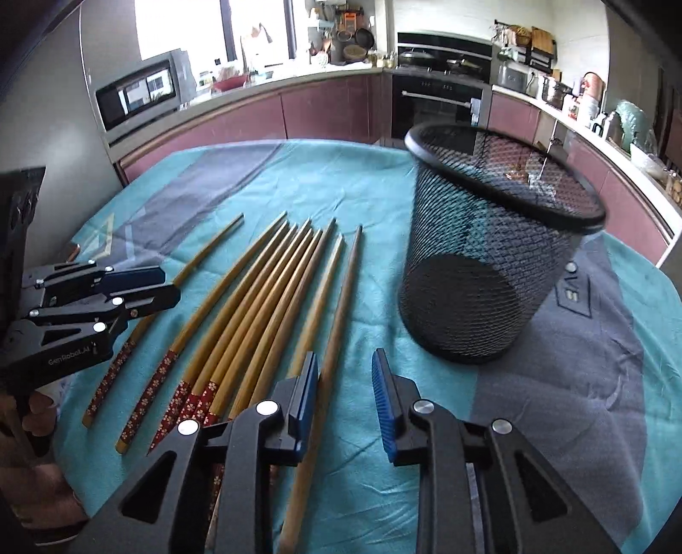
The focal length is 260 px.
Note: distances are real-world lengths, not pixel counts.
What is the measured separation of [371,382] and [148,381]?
5.16 inches

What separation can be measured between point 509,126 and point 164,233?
7.535 ft

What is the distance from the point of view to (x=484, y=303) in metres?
0.09

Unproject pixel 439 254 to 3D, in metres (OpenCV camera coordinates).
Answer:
(0.036, -0.015, 0.093)

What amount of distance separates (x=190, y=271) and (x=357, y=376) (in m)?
0.14

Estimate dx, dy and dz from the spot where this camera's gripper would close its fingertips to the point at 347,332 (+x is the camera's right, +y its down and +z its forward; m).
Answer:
(0.002, -0.017, 0.008)

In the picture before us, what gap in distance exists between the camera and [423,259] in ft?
0.34

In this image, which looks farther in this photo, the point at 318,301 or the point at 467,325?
the point at 318,301

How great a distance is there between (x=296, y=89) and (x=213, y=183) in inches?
38.92

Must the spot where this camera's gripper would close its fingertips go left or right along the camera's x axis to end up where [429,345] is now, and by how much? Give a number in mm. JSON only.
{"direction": "right", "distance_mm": 43}

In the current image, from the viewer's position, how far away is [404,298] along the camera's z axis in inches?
5.41

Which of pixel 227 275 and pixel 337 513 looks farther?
pixel 227 275

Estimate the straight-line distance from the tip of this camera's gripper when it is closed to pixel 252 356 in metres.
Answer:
0.05

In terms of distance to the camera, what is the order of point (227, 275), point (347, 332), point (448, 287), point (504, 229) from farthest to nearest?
1. point (227, 275)
2. point (347, 332)
3. point (448, 287)
4. point (504, 229)

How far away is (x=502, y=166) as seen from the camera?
0.339ft

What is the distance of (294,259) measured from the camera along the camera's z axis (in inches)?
6.72

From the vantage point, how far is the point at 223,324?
0.465ft

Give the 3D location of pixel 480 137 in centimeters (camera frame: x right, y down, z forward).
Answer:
(6.9, -7.9, 10.0)

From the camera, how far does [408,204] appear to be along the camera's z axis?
20.9cm

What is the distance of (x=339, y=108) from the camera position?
1283mm

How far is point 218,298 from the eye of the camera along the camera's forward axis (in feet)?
0.51

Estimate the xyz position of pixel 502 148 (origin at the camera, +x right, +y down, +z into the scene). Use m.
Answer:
(0.081, -0.074, 0.099)

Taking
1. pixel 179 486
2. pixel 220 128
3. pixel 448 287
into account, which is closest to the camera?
pixel 179 486

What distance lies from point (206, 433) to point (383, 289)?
120 millimetres

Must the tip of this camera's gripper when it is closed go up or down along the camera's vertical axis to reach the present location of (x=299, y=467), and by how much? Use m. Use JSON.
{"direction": "down", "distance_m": 0.036}

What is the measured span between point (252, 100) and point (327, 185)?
32.37 inches

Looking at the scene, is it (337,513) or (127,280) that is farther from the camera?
(127,280)
